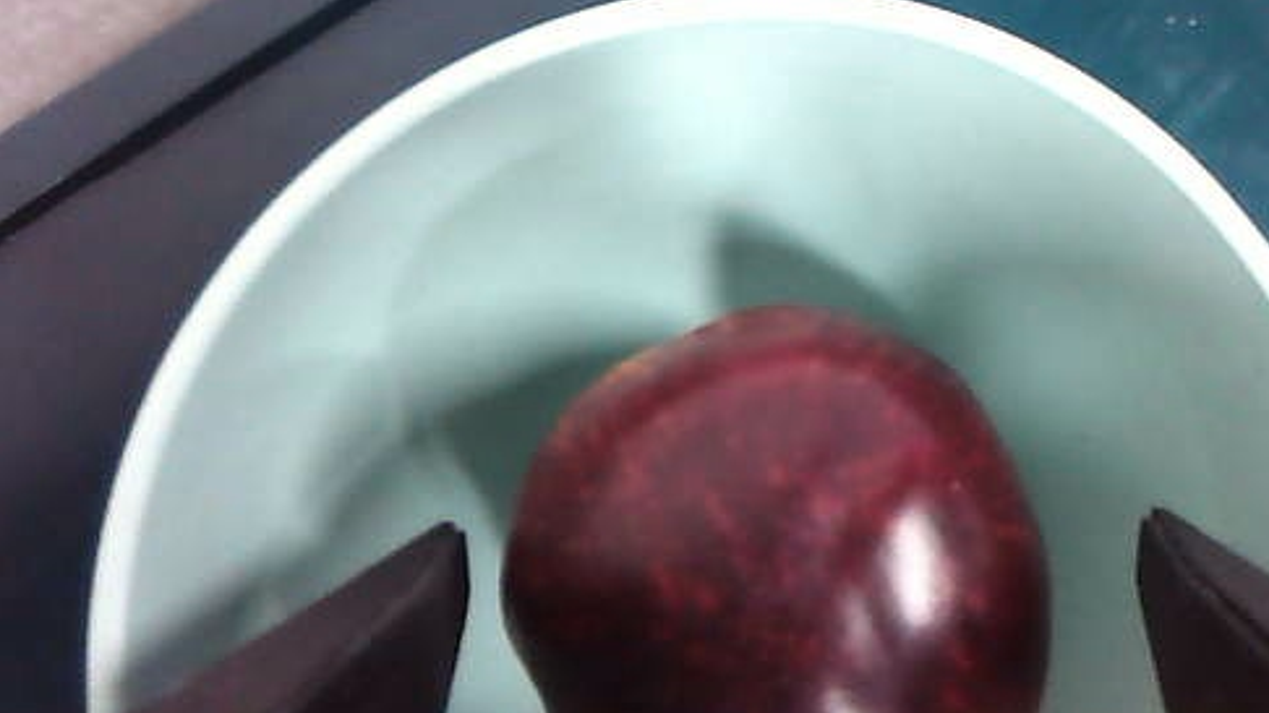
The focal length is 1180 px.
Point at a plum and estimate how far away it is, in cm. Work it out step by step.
Pixel: (779, 588)
Edges: (543, 702), (1027, 506)
Span in pixels = sqrt((1027 - 543)^2 + (702 - 506)^2) = 522 px
Physical span ≈ 5.2 cm
Distance from the camera = focal length * physical span / span in pixels = 1180 * 5.2 / 522 = 11.8 cm
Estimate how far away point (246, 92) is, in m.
0.17
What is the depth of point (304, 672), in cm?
9.1
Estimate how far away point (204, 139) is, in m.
0.16
